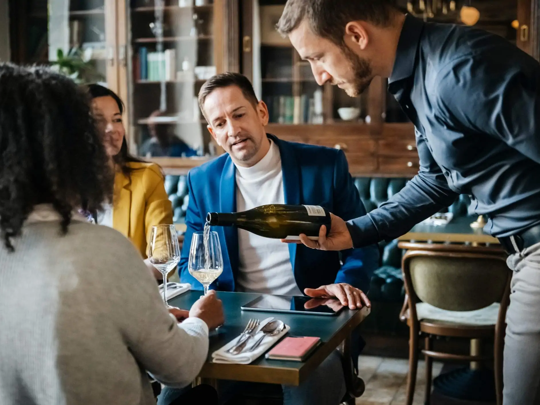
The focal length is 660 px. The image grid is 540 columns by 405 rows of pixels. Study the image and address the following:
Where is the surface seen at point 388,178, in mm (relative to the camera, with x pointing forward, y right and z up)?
(4075, 729, 147)

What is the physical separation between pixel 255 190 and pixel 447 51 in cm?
88

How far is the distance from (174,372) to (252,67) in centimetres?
371

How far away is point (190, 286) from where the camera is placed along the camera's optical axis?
178 cm

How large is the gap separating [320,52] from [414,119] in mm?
277

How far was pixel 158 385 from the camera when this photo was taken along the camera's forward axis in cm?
181

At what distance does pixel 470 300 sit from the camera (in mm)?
2609

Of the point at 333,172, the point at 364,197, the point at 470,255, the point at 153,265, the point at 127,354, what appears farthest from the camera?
the point at 364,197

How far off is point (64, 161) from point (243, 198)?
1.10 metres

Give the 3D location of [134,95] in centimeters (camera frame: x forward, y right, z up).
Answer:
(489, -101, 79)

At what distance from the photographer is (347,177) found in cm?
204

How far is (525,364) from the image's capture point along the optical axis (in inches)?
52.2

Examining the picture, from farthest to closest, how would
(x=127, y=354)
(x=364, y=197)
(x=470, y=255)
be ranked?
(x=364, y=197) → (x=470, y=255) → (x=127, y=354)

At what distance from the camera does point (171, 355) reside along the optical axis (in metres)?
1.08

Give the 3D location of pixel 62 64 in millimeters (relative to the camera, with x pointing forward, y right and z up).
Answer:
(4948, -1559, 1040)

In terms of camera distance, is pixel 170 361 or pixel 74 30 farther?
pixel 74 30

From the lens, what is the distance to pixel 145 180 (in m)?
2.21

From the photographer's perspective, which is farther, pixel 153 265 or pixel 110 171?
pixel 153 265

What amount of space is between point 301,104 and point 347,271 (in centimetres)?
285

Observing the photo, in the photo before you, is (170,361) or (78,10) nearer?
(170,361)

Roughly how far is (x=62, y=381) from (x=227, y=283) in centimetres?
98

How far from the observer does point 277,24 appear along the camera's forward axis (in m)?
1.59

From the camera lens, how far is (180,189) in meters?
4.51
